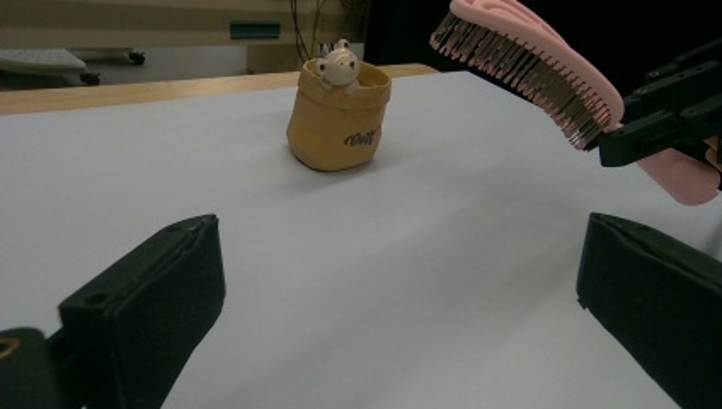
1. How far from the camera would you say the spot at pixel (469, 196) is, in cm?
34.2 centimetres
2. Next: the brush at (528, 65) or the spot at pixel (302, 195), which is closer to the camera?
the brush at (528, 65)
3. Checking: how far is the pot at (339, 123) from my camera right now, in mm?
297 millimetres
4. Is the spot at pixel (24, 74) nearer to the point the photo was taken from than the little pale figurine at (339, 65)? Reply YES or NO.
NO
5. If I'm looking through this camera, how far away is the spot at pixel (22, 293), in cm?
18.4 centimetres
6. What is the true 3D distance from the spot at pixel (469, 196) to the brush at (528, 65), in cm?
16.1 centimetres
